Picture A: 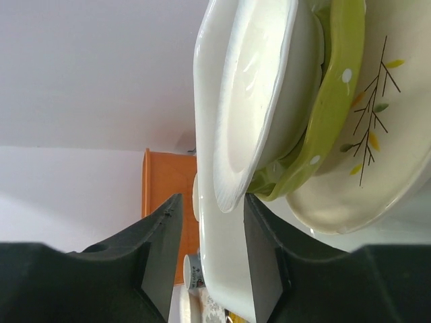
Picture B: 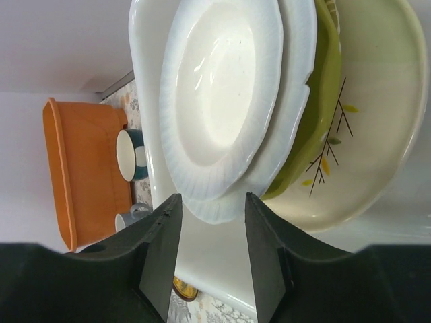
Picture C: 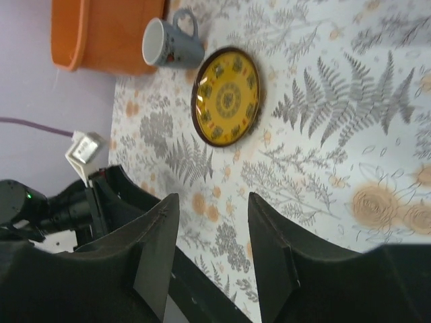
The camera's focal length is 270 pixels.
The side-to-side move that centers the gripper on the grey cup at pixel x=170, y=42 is 2.7 in left.
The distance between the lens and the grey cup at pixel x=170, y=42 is 15.6 in.
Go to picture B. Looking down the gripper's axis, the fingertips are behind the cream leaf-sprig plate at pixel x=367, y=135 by 1.8 in.
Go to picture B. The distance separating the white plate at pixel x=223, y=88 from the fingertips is 4.5 in.
